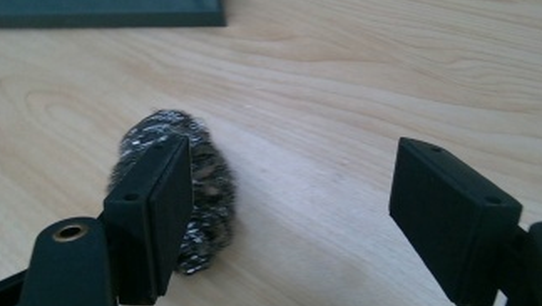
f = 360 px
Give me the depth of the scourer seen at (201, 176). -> Approximately 14.1 cm.
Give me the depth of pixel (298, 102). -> Approximately 21.1 cm.
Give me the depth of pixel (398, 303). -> Approximately 14.9 cm.
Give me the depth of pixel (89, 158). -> Approximately 19.9 cm.
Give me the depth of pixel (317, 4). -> Approximately 26.1 cm.
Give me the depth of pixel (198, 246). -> Approximately 13.5 cm.
